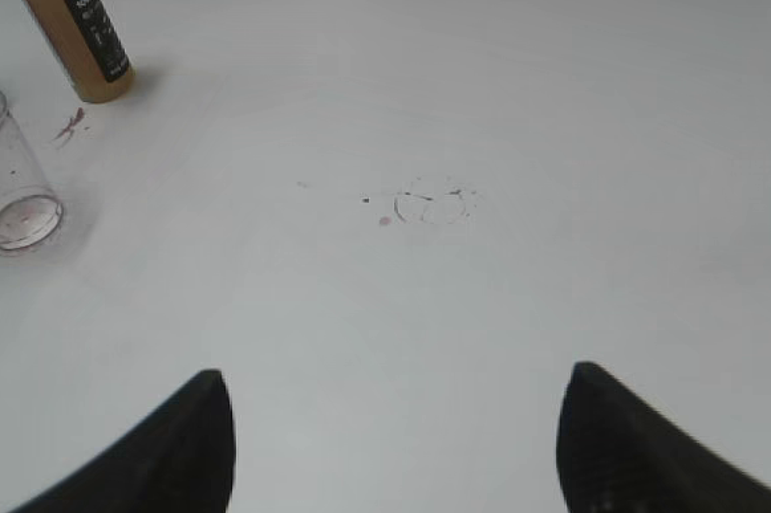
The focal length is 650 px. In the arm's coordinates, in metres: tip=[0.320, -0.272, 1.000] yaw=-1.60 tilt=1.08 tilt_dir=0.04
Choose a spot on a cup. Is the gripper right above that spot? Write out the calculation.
Cup: at (20, 210)
Spot straight below the gripper: below the picture
Gap right in the picture ≈ -0.267 m
Gap up in the picture ≈ 0.252 m
Picture right, in the arm's axes = (cos(yaw), sin(yaw)) = (cos(-1.60), sin(-1.60)) = (-0.029, -1.000)
Picture up, in the arm's axes = (-sin(yaw), cos(yaw)) = (1.000, -0.029)
Move = gap right × picture right + gap up × picture up = -0.267 × (-0.029, -1.000) + 0.252 × (1.000, -0.029) = (0.260, 0.260) m
New position = tip + move = (0.320, -0.272) + (0.260, 0.260) = (0.580, -0.012) m
Distance to move = √(0.260² + 0.260²) = 0.368 m
Lined up (within 0.02 m)? 0.368 ≥ 0.02, so no
